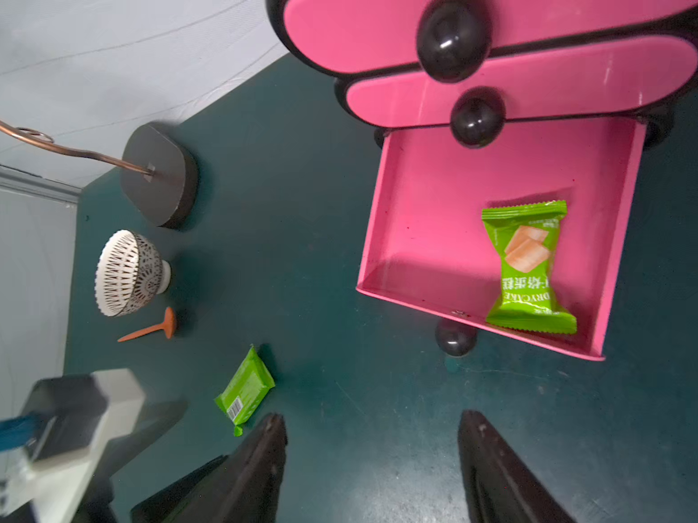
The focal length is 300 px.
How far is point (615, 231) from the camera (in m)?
0.185
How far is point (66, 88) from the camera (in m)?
0.439
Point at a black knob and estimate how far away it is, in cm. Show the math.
Pixel: (453, 38)
Edge pixels: (416, 41), (490, 41)
Apparent span = 490 − 416 = 74 px
True span ≈ 3.0 cm
Depth = focal length × true span / apparent span = 300 × 3.0 / 74 = 12.2 cm
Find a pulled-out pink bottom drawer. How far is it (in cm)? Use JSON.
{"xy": [432, 265], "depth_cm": 26.7}
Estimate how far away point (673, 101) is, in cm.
15.6
